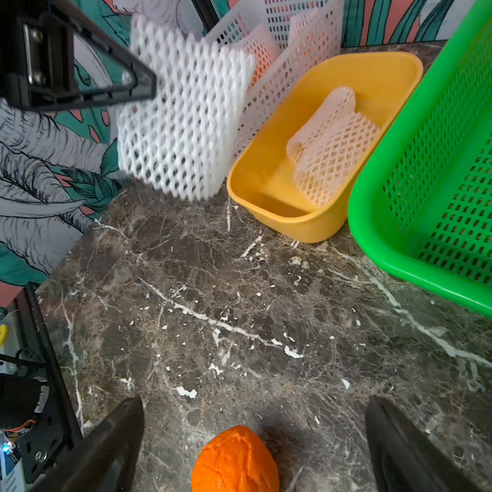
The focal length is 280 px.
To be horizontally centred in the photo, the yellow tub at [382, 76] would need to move left.
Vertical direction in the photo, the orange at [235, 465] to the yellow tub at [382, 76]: up.
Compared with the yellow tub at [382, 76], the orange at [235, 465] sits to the left in the photo.
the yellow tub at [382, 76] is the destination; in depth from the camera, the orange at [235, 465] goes farther
